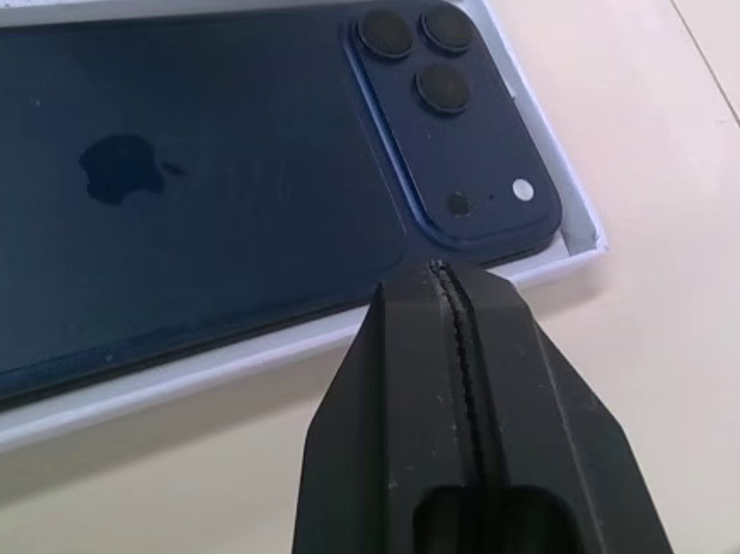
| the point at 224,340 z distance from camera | 138 mm |
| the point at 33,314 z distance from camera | 125 mm |
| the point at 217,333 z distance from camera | 136 mm |
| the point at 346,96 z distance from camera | 169 mm |
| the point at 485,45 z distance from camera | 191 mm |
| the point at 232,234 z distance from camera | 143 mm |
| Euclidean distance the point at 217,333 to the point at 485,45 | 115 mm |
